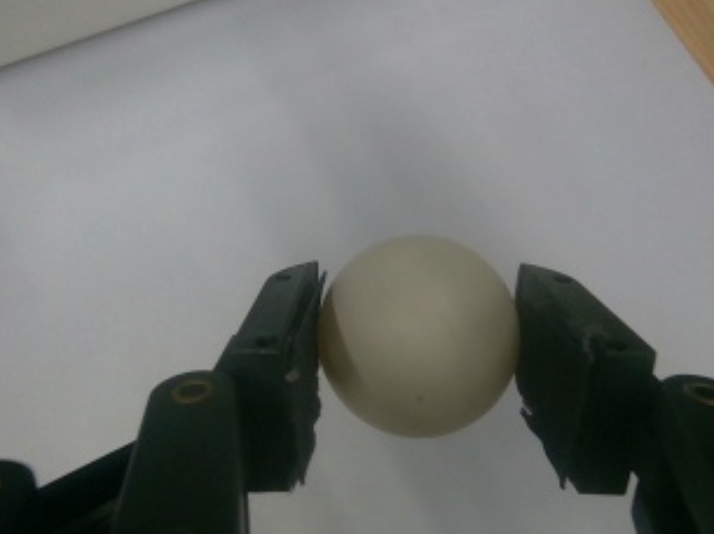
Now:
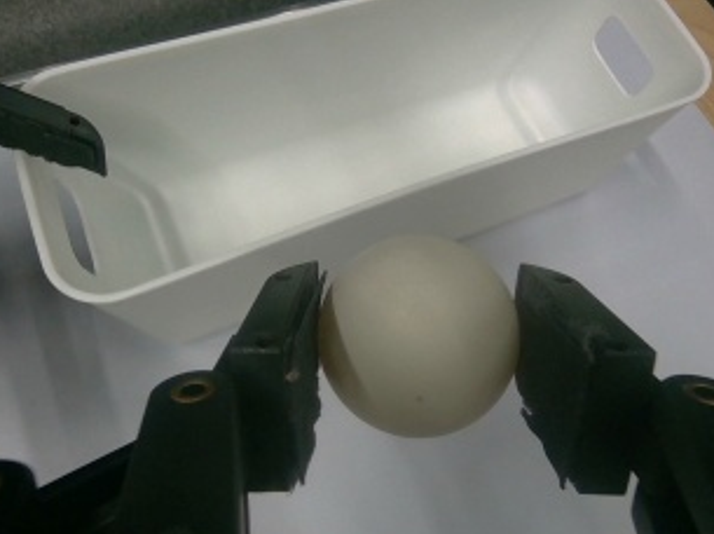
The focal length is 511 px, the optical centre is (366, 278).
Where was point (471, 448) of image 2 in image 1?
[287, 186]
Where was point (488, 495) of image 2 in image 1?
[305, 229]
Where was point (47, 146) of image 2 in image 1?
moved
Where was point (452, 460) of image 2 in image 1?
[267, 198]
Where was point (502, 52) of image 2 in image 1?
out of view
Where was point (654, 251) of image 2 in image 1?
out of view
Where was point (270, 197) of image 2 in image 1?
out of view
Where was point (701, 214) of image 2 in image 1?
out of view
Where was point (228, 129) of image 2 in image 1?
out of view
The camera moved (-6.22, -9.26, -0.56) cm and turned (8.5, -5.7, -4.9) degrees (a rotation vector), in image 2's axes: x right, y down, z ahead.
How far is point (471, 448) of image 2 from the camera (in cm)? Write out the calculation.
In image 1: (287, 186)
Lens distortion: small
With the camera's turn undone = (287, 186) rotated by (-8.5, 5.7, 4.9) degrees = (344, 259)
Disparity in y = 259 - 448 = -189 px
Pixels from centre = 259 - 278 = -19 px
Depth = (focal length * move down - pixels from centre * move ahead) / disparity = (511 * (-9.26) - (-19) * (-0.56)) / (-189) = (-4731.86 - 10.64) / (-189) = -4742.5 / (-189) = 25.1 cm
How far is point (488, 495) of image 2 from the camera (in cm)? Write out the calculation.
In image 1: (305, 229)
Lens distortion: small
With the camera's turn undone = (305, 229) rotated by (-8.5, 5.7, 4.9) degrees = (357, 302)
Disparity in y = 302 - 495 = -193 px
Pixels from centre = 302 - 278 = 24 px
Depth = (focal length * move down - pixels from centre * move ahead) / disparity = (511 * (-9.26) - 24 * (-0.56)) / (-193) = (-4731.86 - (-13.44)) / (-193) = -4718.42 / (-193) = 24.4 cm
